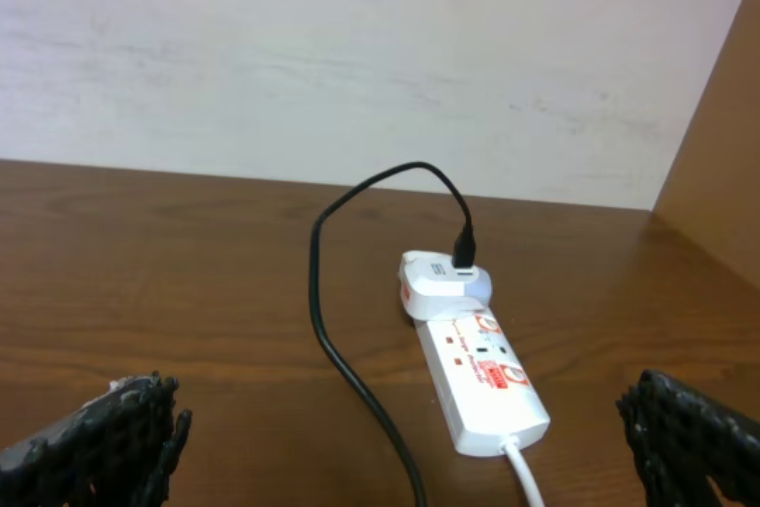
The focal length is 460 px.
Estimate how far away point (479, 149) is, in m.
0.62
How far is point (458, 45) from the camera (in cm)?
55.0
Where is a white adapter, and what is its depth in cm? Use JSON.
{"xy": [497, 416], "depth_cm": 28.4}
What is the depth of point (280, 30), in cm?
51.0
